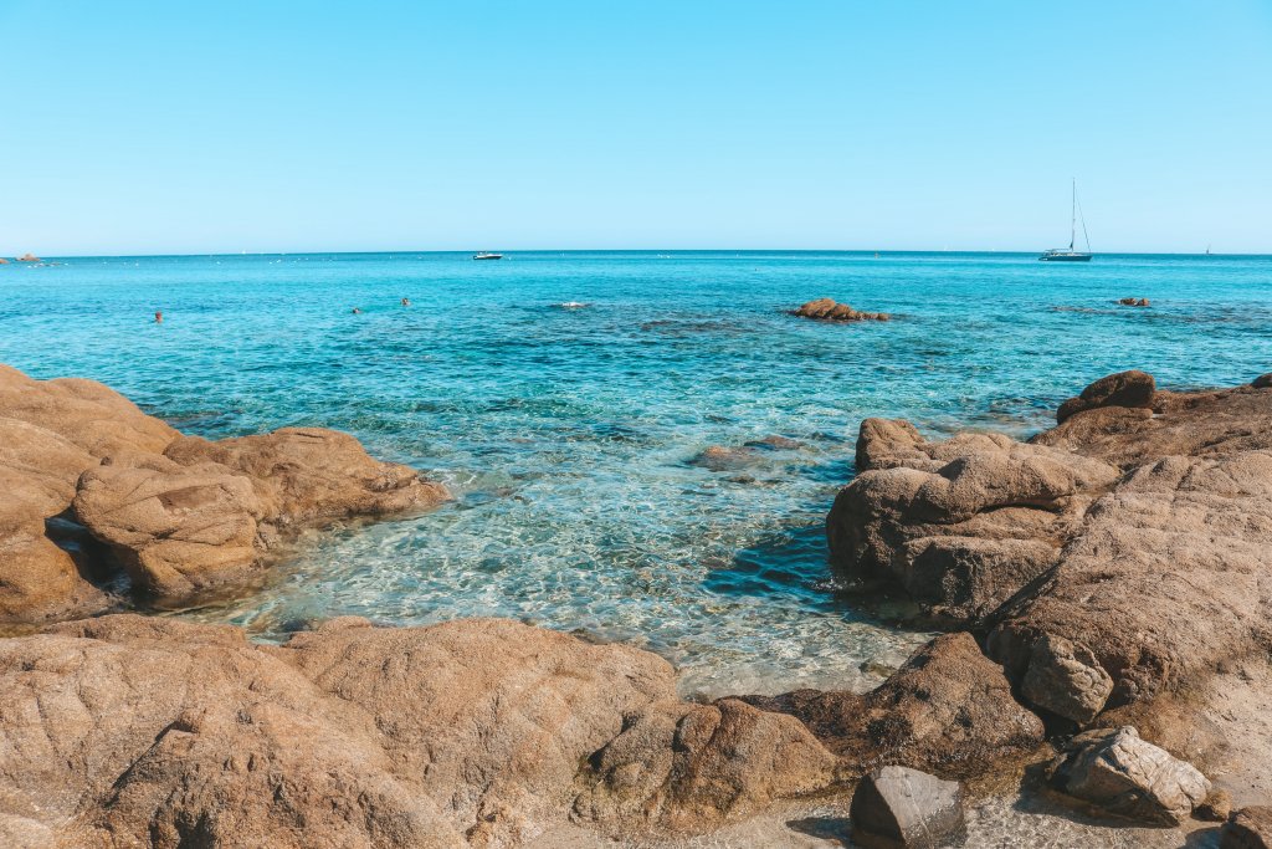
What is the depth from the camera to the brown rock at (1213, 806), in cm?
600.4
